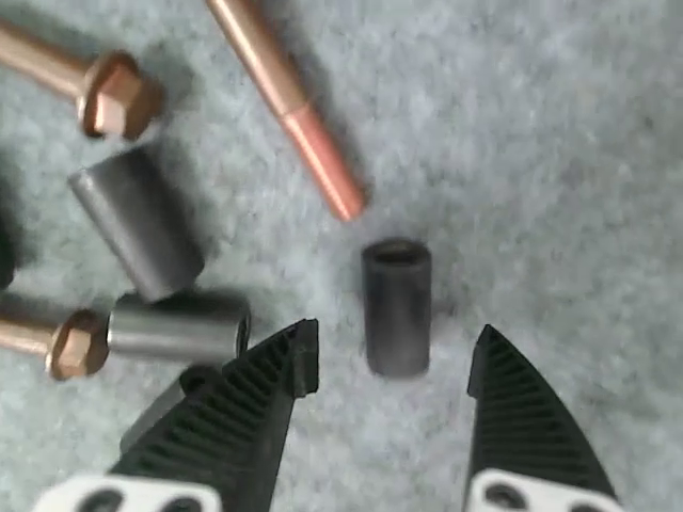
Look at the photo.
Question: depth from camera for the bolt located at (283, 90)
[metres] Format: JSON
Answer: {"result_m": 0.110}

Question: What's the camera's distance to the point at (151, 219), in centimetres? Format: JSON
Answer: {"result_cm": 11.6}

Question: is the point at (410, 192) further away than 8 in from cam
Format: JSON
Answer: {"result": false}

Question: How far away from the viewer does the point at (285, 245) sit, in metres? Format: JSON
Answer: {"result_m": 0.135}

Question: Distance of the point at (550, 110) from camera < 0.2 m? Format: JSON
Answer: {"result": true}

